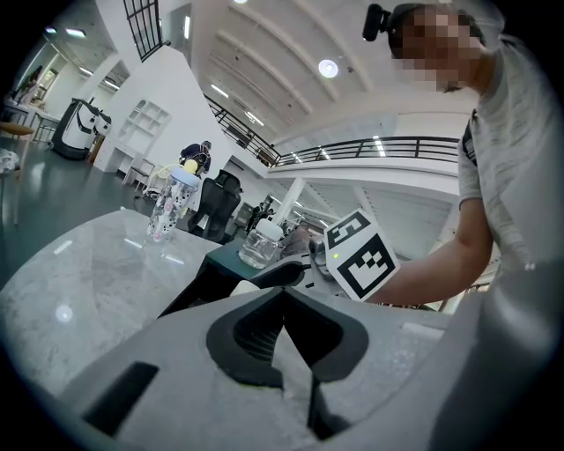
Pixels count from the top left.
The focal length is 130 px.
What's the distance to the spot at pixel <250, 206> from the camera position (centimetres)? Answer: 639.8
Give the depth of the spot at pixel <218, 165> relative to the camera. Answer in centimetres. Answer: 322.1
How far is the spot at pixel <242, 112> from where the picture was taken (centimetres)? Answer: 600.8
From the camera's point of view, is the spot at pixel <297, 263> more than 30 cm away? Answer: No.
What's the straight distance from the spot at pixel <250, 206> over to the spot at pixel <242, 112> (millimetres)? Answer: 5467
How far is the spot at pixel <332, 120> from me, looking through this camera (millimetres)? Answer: 3897
